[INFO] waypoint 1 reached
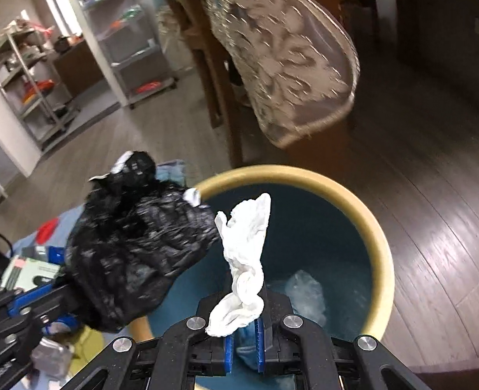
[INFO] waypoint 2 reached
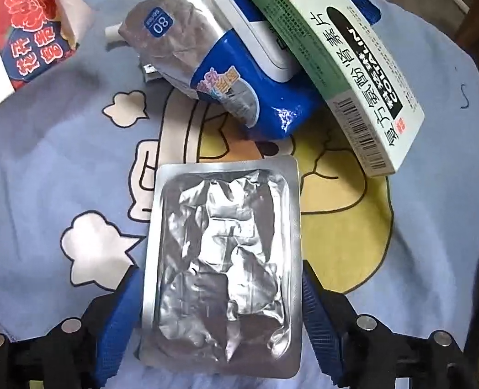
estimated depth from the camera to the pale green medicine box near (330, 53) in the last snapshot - 4.1 inches.
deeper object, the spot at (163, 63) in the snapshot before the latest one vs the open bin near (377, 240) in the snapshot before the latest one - The spot at (163, 63) in the snapshot before the latest one.
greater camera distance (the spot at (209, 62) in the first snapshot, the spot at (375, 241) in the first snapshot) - The spot at (209, 62) in the first snapshot.
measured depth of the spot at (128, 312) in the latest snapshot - 3.6 inches.
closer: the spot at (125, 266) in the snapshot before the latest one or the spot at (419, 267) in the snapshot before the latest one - The spot at (125, 266) in the snapshot before the latest one.
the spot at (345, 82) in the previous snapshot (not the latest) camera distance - 6.7 inches.
